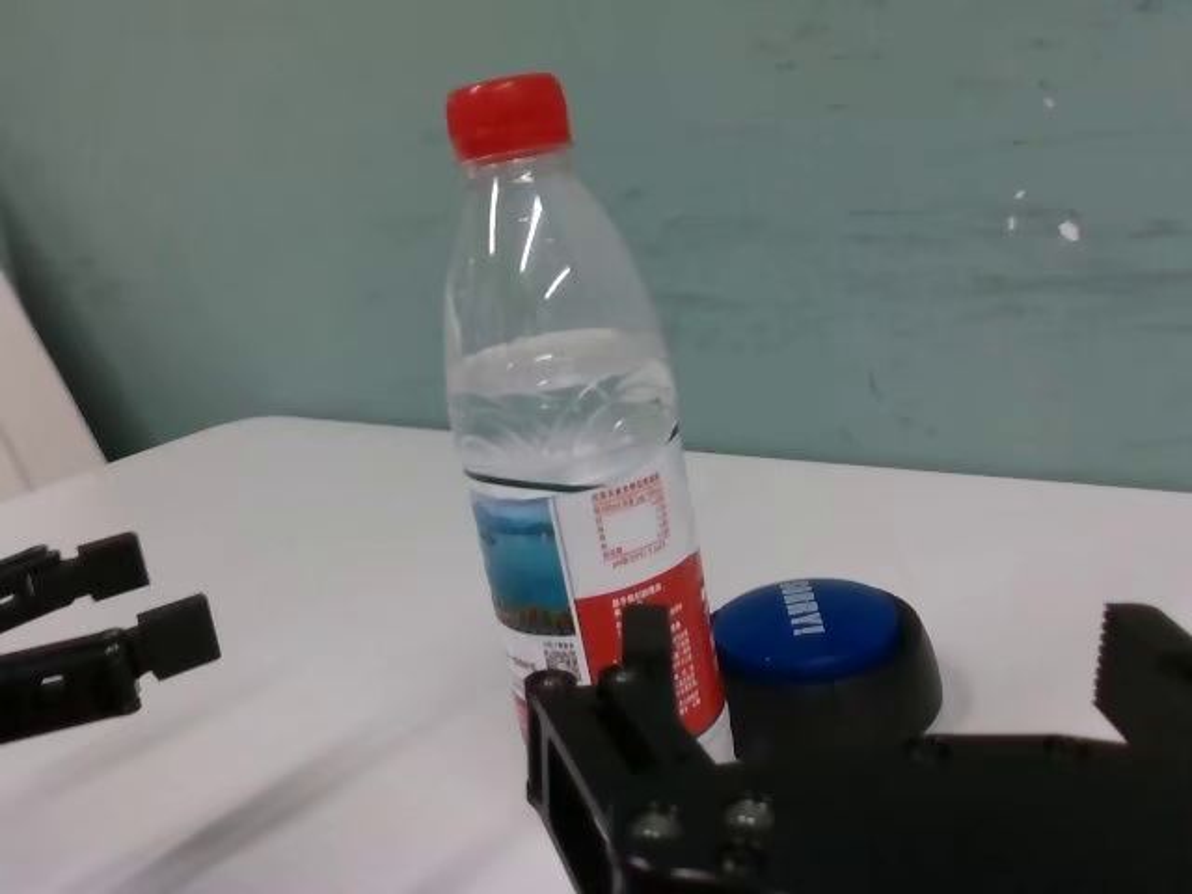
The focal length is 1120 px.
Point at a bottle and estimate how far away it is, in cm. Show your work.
Pixel: (561, 382)
Opposite edges: (457, 443), (674, 408)
Apparent size = √((674 − 457)² + (443 − 408)²) = 220 px
Real size ≈ 6.1 cm
Distance from the camera = focal length × real size / apparent size = 1120 × 6.1 / 220 = 31.1 cm
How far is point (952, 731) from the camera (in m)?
0.379
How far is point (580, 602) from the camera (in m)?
0.309
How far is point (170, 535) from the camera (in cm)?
73.3
